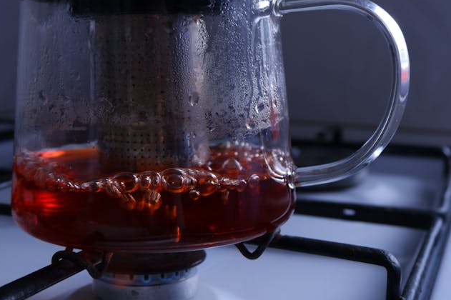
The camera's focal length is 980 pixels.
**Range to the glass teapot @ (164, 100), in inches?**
~16.5 in.

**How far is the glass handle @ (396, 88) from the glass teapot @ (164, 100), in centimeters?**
~10.4 cm.

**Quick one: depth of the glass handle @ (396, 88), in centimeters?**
~43.6 cm.

